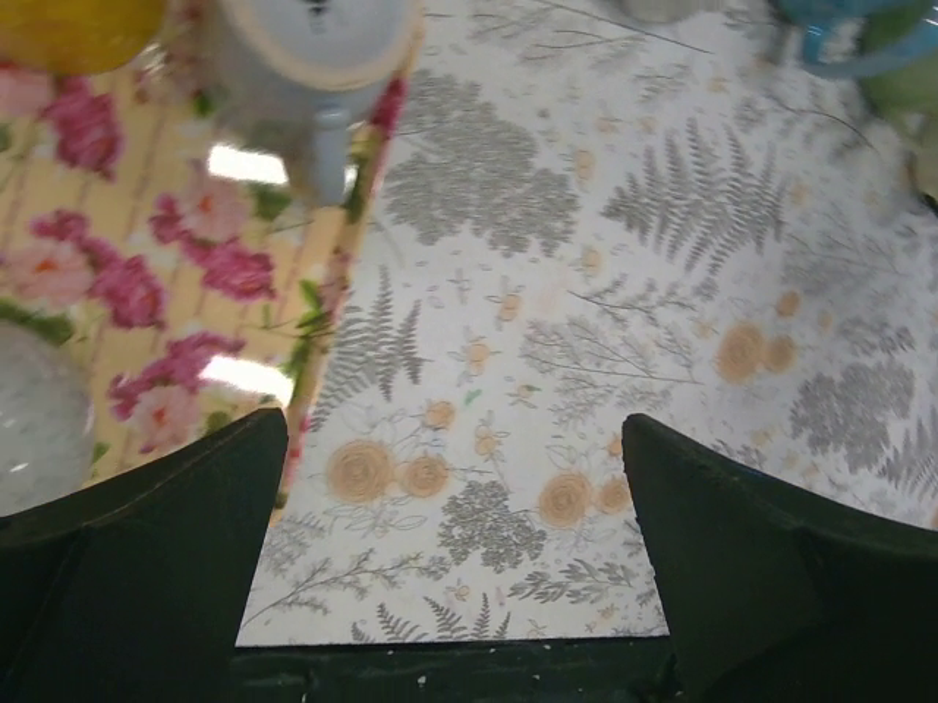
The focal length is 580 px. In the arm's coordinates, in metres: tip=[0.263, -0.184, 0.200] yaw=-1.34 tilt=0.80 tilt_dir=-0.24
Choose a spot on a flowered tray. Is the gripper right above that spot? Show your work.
Flowered tray: at (186, 279)
Going straight down, the gripper lands at: (323, 339)
Gap right in the picture ≈ -0.063 m
Gap up in the picture ≈ 0.031 m
Picture right, in the arm's axes = (cos(yaw), sin(yaw)) = (cos(-1.34), sin(-1.34)) = (0.229, -0.973)
Picture up, in the arm's axes = (-sin(yaw), cos(yaw)) = (0.973, 0.229)
Move = gap right × picture right + gap up × picture up = -0.063 × (0.229, -0.973) + 0.031 × (0.973, 0.229) = (0.016, 0.068) m
Goal = tip + move = (0.263, -0.184) + (0.016, 0.068) = (0.279, -0.116) m
Length of the move = √(0.016² + 0.068²) = 0.070 m
Lined up (within 0.02 m)? 0.070 ≥ 0.02, so no
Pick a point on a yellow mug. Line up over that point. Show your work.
Yellow mug: at (69, 37)
Going straight down, the gripper lands at: (323, 339)
Gap right in the picture ≈ -0.095 m
Gap up in the picture ≈ 0.122 m
Picture right, in the arm's axes = (cos(yaw), sin(yaw)) = (cos(-1.34), sin(-1.34)) = (0.229, -0.973)
Picture up, in the arm's axes = (-sin(yaw), cos(yaw)) = (0.973, 0.229)
Move = gap right × picture right + gap up × picture up = -0.095 × (0.229, -0.973) + 0.122 × (0.973, 0.229) = (0.097, 0.120) m
Goal = tip + move = (0.263, -0.184) + (0.097, 0.120) = (0.360, -0.064) m
Length of the move = √(0.097² + 0.120²) = 0.154 m
Lined up before moving (within 0.02 m)? 0.154 ≥ 0.02, so no
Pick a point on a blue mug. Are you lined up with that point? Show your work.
Blue mug: at (910, 50)
Going straight down, the gripper lands at: (323, 339)
Gap right in the picture ≈ 0.293 m
Gap up in the picture ≈ 0.149 m
Picture right, in the arm's axes = (cos(yaw), sin(yaw)) = (cos(-1.34), sin(-1.34)) = (0.229, -0.973)
Picture up, in the arm's axes = (-sin(yaw), cos(yaw)) = (0.973, 0.229)
Move = gap right × picture right + gap up × picture up = 0.293 × (0.229, -0.973) + 0.149 × (0.973, 0.229) = (0.212, -0.251) m
Goal = tip + move = (0.263, -0.184) + (0.212, -0.251) = (0.475, -0.435) m
Length of the move = √(0.212² + (-0.251)²) = 0.329 m
Lined up (within 0.02 m)? 0.329 ≥ 0.02, so no
